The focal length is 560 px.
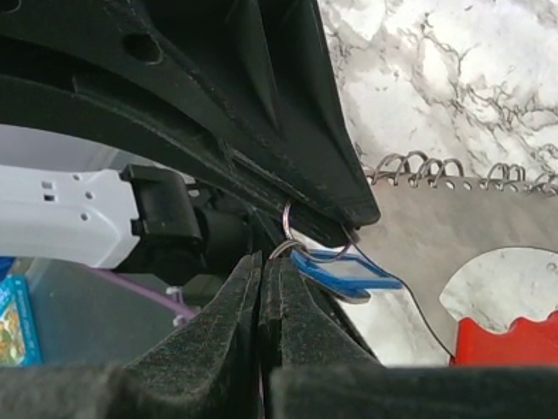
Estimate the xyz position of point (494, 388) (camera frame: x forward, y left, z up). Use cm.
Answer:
(3.4, -1.3, -1.1)

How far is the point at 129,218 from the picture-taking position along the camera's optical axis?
423 millimetres

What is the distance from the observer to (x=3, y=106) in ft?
0.496

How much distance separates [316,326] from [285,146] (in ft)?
0.239

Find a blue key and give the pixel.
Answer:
[344,269]

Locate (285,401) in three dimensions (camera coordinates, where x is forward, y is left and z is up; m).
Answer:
(0.034, 0.000, -0.011)

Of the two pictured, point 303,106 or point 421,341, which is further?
point 421,341

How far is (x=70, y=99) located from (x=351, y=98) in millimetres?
362

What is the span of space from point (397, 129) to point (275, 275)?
0.348 metres

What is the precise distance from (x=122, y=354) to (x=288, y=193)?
1.830ft

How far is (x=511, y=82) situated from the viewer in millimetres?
392

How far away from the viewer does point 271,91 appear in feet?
0.529

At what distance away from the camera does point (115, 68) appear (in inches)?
5.66

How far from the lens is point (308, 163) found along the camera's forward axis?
15.9 cm

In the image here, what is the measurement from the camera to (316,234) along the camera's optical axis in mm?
165

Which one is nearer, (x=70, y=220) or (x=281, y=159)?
(x=281, y=159)

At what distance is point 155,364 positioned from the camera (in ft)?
0.258

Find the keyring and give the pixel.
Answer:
(502,239)

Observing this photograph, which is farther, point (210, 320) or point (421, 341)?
point (421, 341)
